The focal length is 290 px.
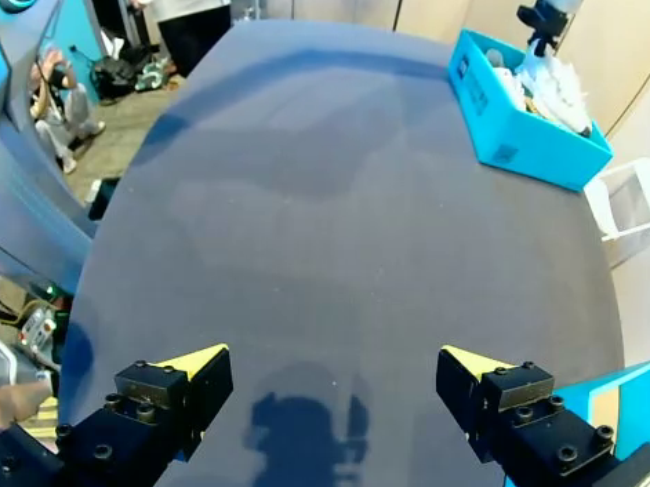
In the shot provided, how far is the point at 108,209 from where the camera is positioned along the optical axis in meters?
0.391

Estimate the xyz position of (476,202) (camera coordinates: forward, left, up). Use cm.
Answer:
(43.2, -25.1, 6.9)

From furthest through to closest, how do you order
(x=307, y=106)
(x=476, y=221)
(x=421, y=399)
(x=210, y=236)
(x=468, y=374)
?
(x=307, y=106)
(x=476, y=221)
(x=210, y=236)
(x=421, y=399)
(x=468, y=374)

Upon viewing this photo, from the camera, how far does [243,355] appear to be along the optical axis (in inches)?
12.26

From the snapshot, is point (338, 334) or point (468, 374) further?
point (338, 334)

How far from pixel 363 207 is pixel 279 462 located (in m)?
0.353

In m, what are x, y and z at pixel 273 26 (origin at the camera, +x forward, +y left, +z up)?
(0.714, 0.166, 0.676)

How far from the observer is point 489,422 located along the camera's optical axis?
66 mm

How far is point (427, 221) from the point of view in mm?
407

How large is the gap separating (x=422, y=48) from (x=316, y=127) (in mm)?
528

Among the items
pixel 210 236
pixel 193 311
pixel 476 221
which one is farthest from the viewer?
pixel 476 221

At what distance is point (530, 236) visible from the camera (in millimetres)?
409

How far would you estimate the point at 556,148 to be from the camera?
0.389 meters

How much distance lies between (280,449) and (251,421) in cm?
4.6

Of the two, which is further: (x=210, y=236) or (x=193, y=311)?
(x=210, y=236)

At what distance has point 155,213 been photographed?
1.284ft

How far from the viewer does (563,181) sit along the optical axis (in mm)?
456

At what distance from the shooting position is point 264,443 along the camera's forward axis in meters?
0.266

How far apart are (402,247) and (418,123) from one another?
0.281m

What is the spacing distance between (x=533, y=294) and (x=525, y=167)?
0.255 m

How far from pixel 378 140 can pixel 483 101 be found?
0.231 metres

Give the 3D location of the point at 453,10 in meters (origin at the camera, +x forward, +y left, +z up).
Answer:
(1.437, -0.903, 1.691)

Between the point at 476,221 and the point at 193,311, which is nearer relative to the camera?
the point at 193,311
